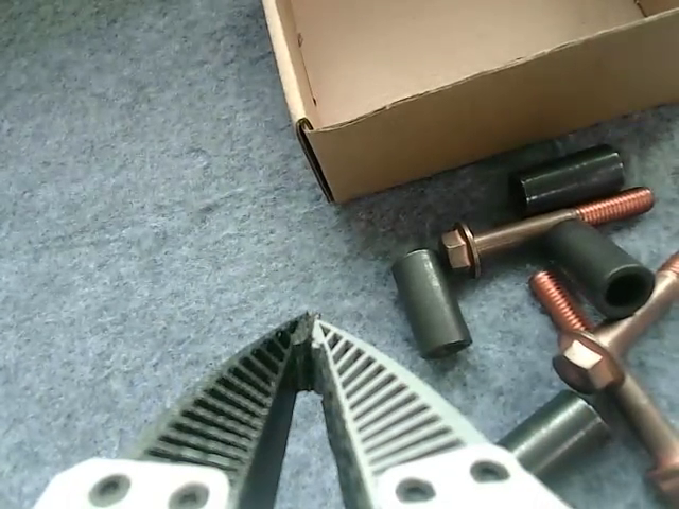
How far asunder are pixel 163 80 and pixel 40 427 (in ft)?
0.570

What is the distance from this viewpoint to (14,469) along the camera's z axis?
186mm

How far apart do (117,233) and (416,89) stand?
0.149m

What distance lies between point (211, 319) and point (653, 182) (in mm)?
172

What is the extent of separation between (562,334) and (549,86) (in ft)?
0.264

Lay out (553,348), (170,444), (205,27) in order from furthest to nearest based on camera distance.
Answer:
(205,27)
(553,348)
(170,444)

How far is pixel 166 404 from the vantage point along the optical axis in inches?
7.14

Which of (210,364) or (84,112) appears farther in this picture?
(84,112)

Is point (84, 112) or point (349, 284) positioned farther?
point (84, 112)

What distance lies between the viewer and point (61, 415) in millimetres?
190

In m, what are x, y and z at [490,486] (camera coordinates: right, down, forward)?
(0.023, 0.035, 0.073)

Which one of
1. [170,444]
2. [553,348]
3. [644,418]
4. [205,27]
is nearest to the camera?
[170,444]

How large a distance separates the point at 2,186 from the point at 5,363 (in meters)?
0.098

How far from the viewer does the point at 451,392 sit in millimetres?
161

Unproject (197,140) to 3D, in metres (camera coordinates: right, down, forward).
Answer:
(-0.068, -0.055, 0.230)

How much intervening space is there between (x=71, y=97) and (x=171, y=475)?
0.256 metres

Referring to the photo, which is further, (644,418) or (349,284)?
(349,284)

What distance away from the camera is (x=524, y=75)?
149 millimetres

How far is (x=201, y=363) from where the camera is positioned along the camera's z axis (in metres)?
0.185

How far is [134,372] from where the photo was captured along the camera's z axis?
19.0 centimetres

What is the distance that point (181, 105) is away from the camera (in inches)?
9.52

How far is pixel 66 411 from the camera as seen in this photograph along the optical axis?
0.190m

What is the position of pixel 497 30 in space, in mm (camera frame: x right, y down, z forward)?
(69, -99, 213)
